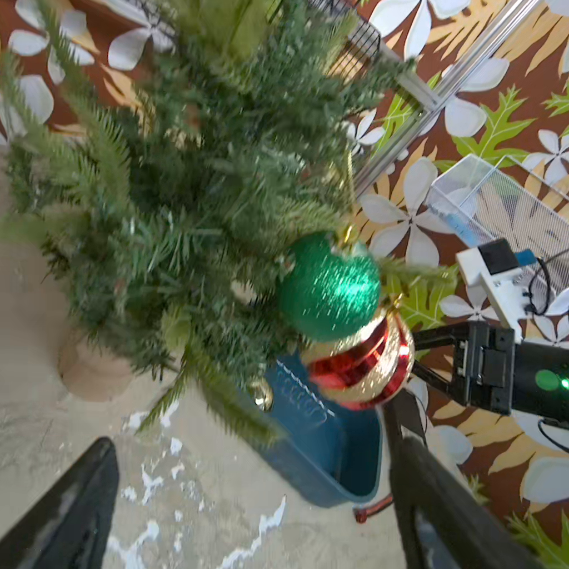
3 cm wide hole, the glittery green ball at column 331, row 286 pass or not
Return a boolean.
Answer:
false
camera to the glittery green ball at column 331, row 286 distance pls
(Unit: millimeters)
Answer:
187 mm
